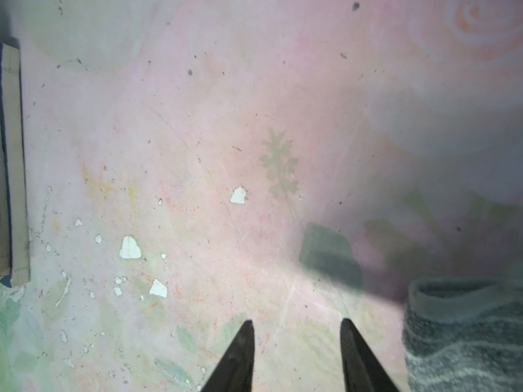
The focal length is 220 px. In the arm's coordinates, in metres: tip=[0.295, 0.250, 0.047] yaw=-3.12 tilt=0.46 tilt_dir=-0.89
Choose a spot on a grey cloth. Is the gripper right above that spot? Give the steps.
Grey cloth: pixel (510, 334)
Where the gripper would land: (314, 288)
Error right in the picture ~ 0.087 m
Error up in the picture ~ -0.003 m
Picture right, in the arm's axes = (cos(yaw), sin(yaw)) = (cos(-3.12), sin(-3.12)) = (-1.000, -0.022)
Picture up, in the arm's axes = (-sin(yaw), cos(yaw)) = (0.022, -1.000)
Move = error right * picture right + error up * picture up = 0.087 * (-1.000, -0.022) + (-0.003) * (0.022, -1.000) = (-0.087, 0.001) m
New position = tip + move = (0.295, 0.250) + (-0.087, 0.001) = (0.208, 0.251) m
Distance to move = sqrt((-0.087)**2 + 0.001**2) = 0.087 m
Lined up (within 0.02 m)? 0.087 >= 0.02, so no
